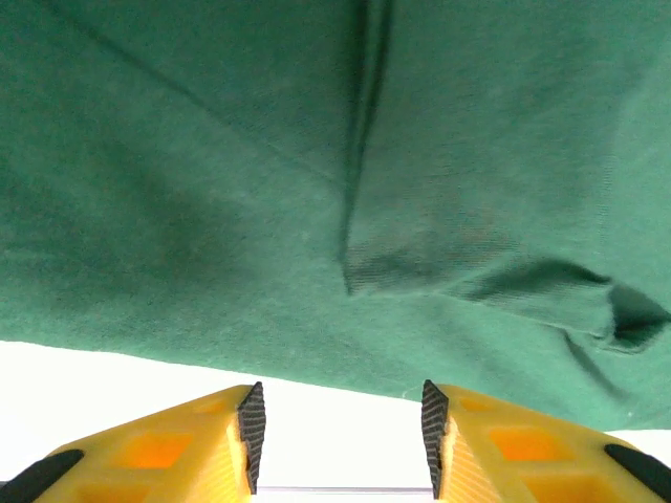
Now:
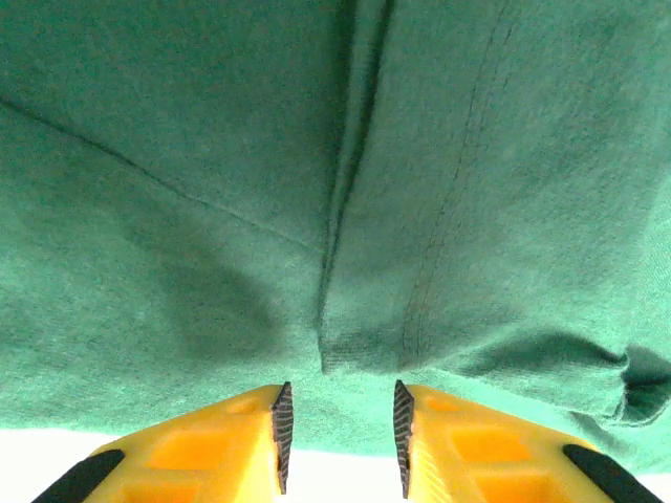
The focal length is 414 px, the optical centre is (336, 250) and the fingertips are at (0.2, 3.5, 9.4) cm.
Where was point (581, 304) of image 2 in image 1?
[566, 227]
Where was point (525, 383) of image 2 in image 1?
[523, 303]
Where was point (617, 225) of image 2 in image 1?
[589, 148]
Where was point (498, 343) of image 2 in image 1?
[498, 270]
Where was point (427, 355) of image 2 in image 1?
[436, 279]
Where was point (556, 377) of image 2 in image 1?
[549, 297]
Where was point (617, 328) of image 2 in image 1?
[598, 248]
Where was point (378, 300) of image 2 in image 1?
[393, 227]
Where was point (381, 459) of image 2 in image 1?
[399, 400]
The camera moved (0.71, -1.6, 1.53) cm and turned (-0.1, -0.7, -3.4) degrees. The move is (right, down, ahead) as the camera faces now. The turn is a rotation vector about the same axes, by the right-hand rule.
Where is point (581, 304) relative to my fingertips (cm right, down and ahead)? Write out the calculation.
In image 1: (566, 227)
Lens distortion: small
Corrected for the turn = (566, 227) rotated by (0.1, 0.7, 3.4) degrees = (574, 240)
Parallax in y = 240 - 304 = -64 px
Pixels from centre = 240 - 250 = -10 px
Depth = (focal length * move down - pixels from centre * move ahead) / parallax = (414 * (-1.6) - (-10) * 1.53) / (-64) = (-662.4 - (-15.3)) / (-64) = -647.1 / (-64) = 10.1 cm
Right of the camera = (x - centre x) * depth / focal length = (581 - 336) * 10.1 / 414 = 6.0 cm
Down from the camera = (y - centre y) * depth / focal length = (304 - 250) * 10.1 / 414 = 1.3 cm
Offset = (right, down, depth) - fingertips = (6.0, 1.3, 10.1) - (0.2, 3.5, 9.4) = (5.8, -2.2, 0.7) cm
Between the fingers? no
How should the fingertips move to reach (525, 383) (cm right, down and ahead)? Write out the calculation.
In image 1: (523, 303)
Lens distortion: small
Corrected for the turn = (523, 303) rotated by (0.1, 0.7, 3.4) degrees = (526, 314)
Parallax in y = 314 - 383 = -69 px
Pixels from centre = 314 - 250 = 64 px
Depth = (focal length * move down - pixels from centre * move ahead) / parallax = (414 * (-1.6) - 64 * 1.53) / (-69) = (-662.4 - 97.92) / (-69) = -760.32 / (-69) = 11.0 cm
Right of the camera = (x - centre x) * depth / focal length = (525 - 336) * 11.0 / 414 = 5.0 cm
Down from the camera = (y - centre y) * depth / focal length = (383 - 250) * 11.0 / 414 = 3.5 cm
Offset = (right, down, depth) - fingertips = (5.0, 3.5, 11.0) - (0.2, 3.5, 9.4) = (4.8, 0.0, 1.6) cm
Between the fingers? maybe
